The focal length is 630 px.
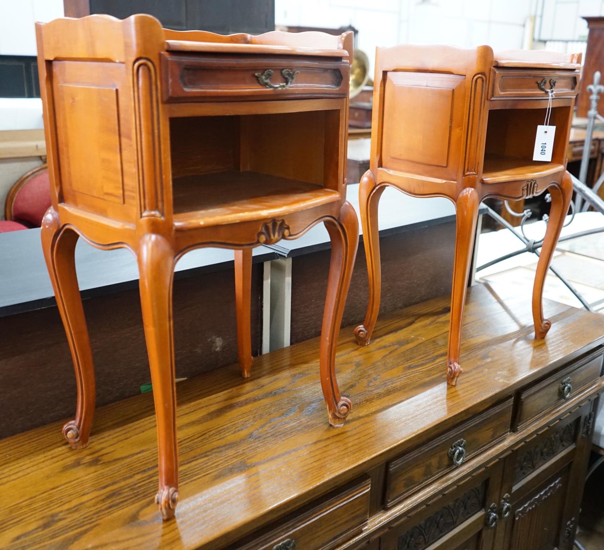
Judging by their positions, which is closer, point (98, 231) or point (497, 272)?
point (98, 231)

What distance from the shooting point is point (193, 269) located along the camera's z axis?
1.32 meters

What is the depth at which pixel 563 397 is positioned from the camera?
1.73 metres

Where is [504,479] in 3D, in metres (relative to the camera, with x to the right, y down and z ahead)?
(0.52, 0.52, 1.62)

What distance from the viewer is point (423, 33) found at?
18.6 ft

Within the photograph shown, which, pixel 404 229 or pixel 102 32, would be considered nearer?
pixel 102 32

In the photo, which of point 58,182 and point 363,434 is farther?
point 363,434

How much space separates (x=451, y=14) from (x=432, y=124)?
507cm

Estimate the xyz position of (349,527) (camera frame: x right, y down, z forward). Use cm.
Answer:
(9, 49, 122)

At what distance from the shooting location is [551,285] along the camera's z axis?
114 inches

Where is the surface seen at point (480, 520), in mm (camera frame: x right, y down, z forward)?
(447, 617, 1585)

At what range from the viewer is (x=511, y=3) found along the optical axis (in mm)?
6504

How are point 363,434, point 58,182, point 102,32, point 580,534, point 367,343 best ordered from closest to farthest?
point 102,32 → point 58,182 → point 363,434 → point 367,343 → point 580,534

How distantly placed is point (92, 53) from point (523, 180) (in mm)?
988

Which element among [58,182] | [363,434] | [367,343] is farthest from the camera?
[367,343]

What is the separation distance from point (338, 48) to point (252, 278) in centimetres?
62

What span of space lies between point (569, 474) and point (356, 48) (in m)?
4.01

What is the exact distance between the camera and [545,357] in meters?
1.62

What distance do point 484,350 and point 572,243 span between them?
2186mm

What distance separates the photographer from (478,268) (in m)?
2.34

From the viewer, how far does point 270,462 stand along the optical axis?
1165mm

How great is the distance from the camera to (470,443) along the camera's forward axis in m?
1.46

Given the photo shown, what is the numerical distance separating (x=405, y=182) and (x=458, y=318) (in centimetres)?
33
